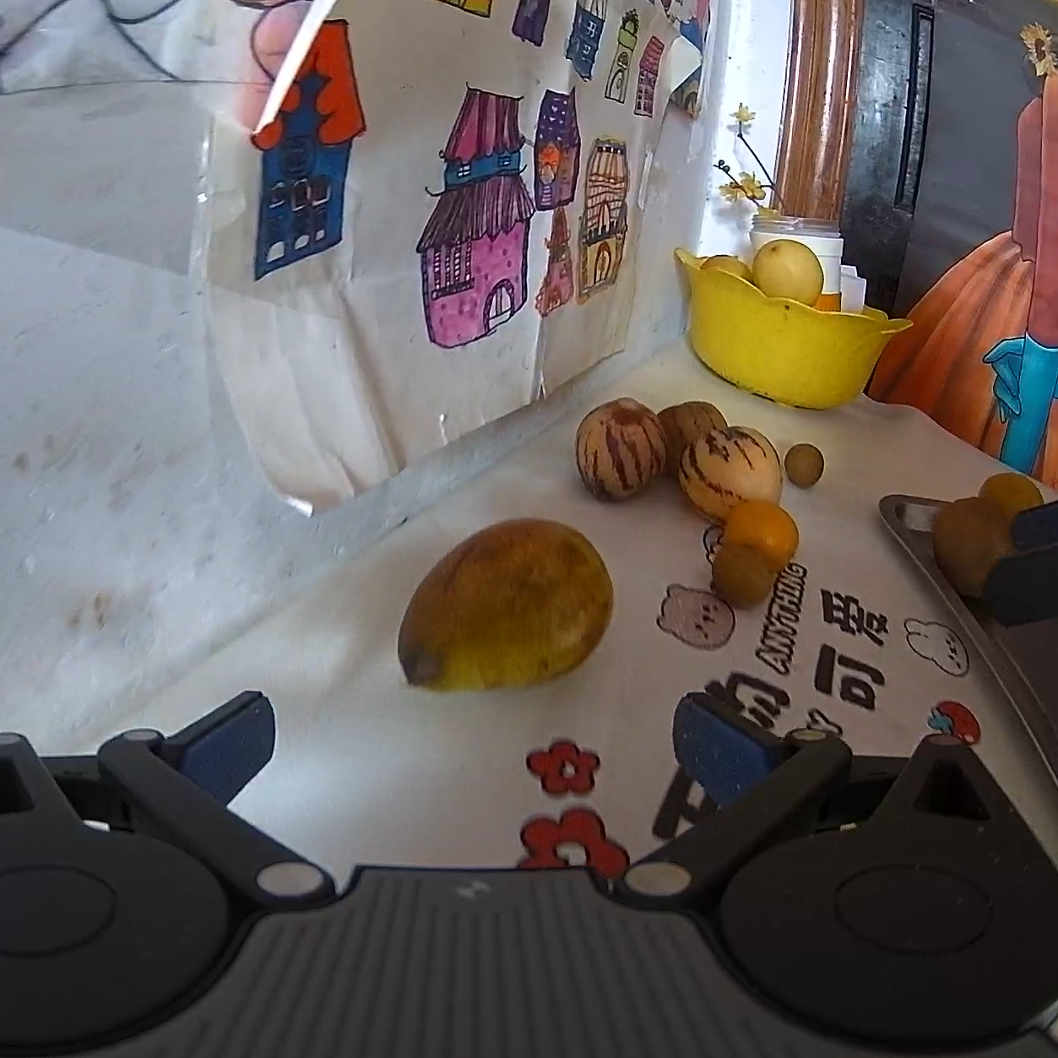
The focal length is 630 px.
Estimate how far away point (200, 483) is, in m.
0.174
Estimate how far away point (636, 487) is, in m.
0.302
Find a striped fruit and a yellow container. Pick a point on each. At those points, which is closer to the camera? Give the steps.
Striped fruit: at (620, 438), depth ≈ 29.3 cm
Yellow container: at (784, 350), depth ≈ 42.6 cm
Depths: 29.3 < 42.6
Closer: striped fruit
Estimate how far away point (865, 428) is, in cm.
46.6
